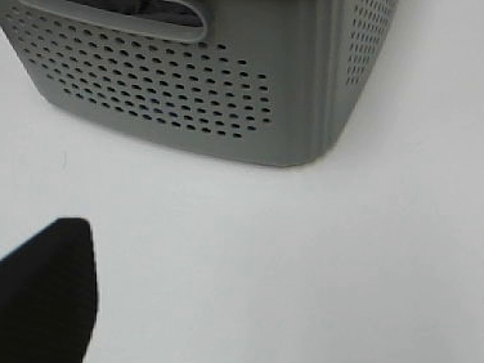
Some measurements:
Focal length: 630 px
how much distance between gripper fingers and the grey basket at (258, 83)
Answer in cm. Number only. 23.6
